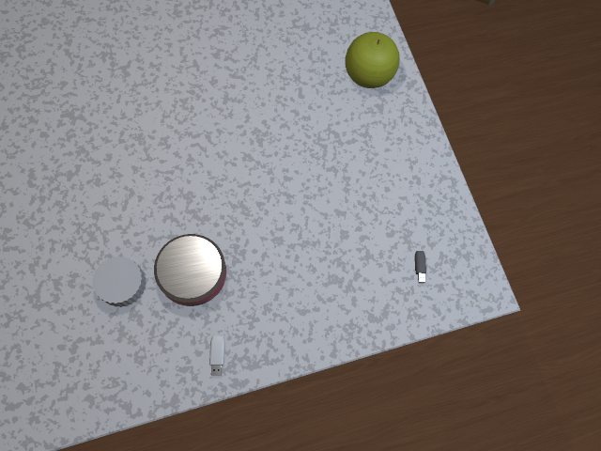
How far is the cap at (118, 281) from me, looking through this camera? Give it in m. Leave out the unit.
0.600
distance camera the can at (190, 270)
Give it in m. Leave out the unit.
0.601
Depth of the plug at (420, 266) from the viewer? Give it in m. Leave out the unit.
0.649
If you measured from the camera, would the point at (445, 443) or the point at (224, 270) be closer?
point at (224, 270)
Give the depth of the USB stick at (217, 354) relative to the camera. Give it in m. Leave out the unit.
0.598
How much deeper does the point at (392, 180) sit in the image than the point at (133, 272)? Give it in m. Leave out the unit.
0.094
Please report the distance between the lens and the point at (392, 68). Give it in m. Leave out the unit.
0.698
